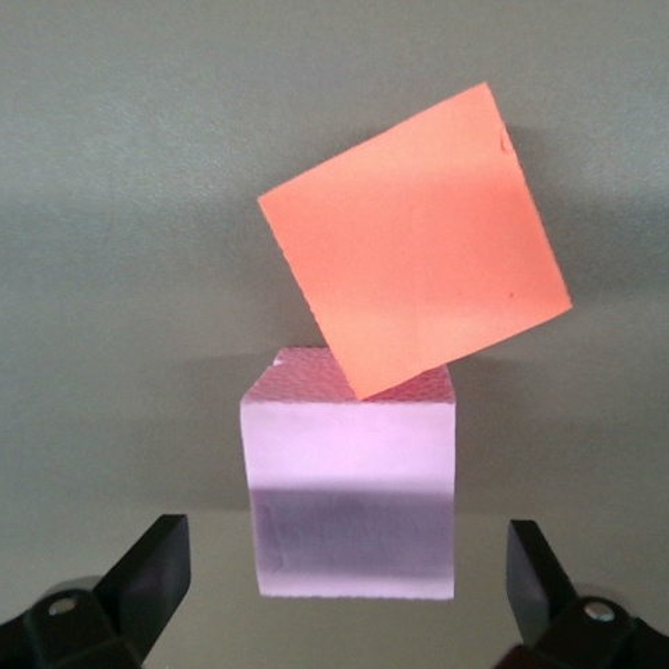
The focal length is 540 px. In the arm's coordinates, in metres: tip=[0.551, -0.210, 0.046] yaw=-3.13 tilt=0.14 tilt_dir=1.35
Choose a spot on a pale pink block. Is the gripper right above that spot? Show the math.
Pale pink block: at (352, 475)
Where the gripper would land: (348, 545)
Gap right in the image ≈ 0.003 m
Gap up in the image ≈ 0.028 m
Image right, in the arm's axes = (cos(yaw), sin(yaw)) = (cos(-3.13), sin(-3.13)) = (-1.000, -0.012)
Image up, in the arm's axes = (-sin(yaw), cos(yaw)) = (0.012, -1.000)
Move = gap right · image right + gap up · image up = 0.003 · (-1.000, -0.012) + 0.028 · (0.012, -1.000) = (-0.003, -0.028) m
Goal = tip + move = (0.551, -0.210) + (-0.003, -0.028) = (0.548, -0.238) m
Length of the move = √((-0.003)² + (-0.028)²) = 0.028 m
Lined up (within 0.02 m)? 0.028 ≥ 0.02, so no
